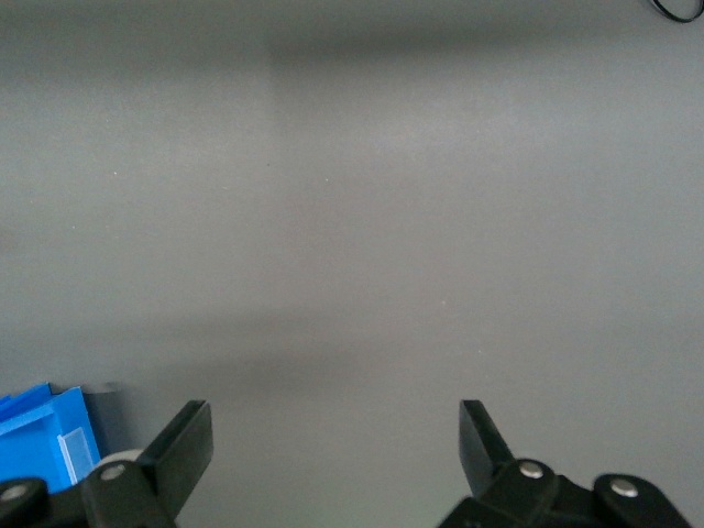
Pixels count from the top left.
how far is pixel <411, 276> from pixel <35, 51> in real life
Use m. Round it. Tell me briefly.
approx 0.54 metres
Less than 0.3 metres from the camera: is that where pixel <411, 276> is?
No.
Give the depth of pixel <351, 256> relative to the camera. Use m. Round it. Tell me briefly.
0.55 metres from the camera.
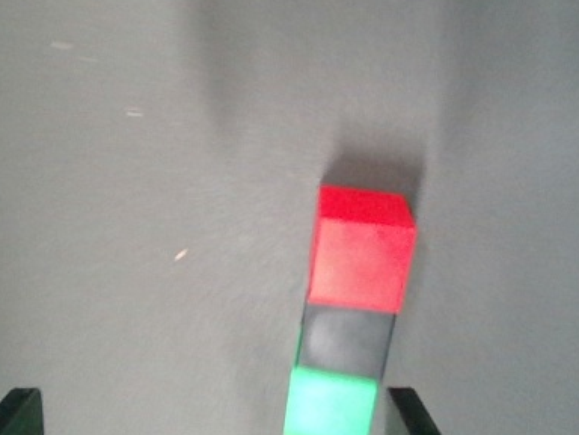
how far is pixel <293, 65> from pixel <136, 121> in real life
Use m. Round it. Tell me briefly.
approx 0.07 metres
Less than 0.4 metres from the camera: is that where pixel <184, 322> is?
Yes.
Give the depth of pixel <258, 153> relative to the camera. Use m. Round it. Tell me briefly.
0.24 metres from the camera.
